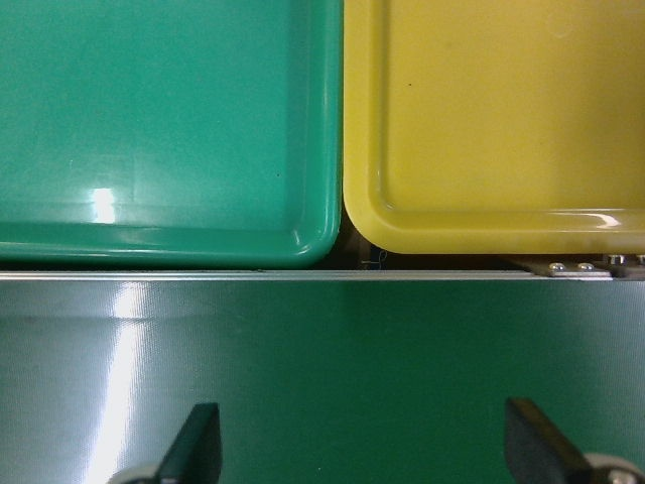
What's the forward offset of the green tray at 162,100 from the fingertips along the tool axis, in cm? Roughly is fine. 14
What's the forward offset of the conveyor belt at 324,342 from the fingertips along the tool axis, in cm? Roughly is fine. 7
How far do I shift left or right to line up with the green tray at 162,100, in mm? left: 110
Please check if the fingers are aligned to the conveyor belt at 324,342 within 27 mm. Yes.
